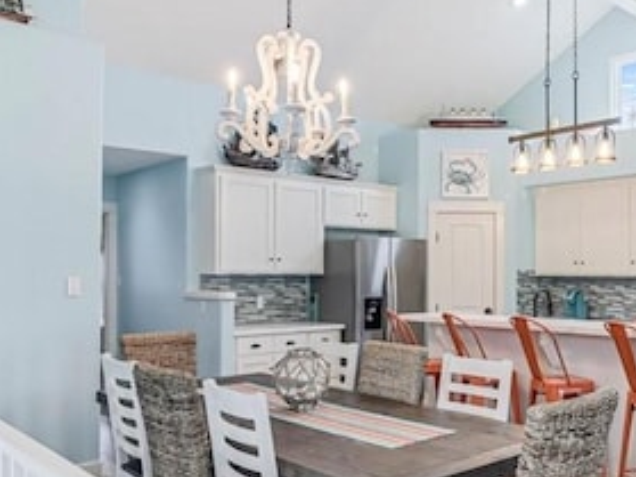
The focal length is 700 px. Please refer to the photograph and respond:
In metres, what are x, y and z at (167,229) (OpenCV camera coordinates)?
(-1.27, -0.06, 6.51)

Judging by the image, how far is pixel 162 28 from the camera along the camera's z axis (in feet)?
18.6

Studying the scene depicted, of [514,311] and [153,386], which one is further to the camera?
[514,311]

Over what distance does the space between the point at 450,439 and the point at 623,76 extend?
17.7ft

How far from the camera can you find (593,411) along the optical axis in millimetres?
1866

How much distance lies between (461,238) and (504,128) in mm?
1226

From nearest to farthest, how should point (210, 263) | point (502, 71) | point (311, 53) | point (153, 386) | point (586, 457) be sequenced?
point (586, 457) → point (153, 386) → point (311, 53) → point (210, 263) → point (502, 71)

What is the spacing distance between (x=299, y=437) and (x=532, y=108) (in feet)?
18.8

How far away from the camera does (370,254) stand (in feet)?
21.0

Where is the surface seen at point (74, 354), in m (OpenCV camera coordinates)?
(-1.33, 0.67, 4.19)

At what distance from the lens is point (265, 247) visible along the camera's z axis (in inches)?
248

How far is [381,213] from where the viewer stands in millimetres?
7025

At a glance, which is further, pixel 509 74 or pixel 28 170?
pixel 509 74

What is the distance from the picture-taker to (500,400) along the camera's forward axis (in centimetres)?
292

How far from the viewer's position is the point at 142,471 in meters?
3.05

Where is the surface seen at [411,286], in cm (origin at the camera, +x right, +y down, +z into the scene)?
(93, 47, 669)

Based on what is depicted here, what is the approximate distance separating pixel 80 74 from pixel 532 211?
4.44 meters

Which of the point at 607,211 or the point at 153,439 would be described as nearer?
the point at 153,439

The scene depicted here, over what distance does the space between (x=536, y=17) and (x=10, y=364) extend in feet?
17.5

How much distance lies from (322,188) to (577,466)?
195 inches

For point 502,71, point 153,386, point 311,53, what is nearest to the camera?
point 153,386

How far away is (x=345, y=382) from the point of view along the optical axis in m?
3.93

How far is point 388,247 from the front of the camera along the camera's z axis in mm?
6510
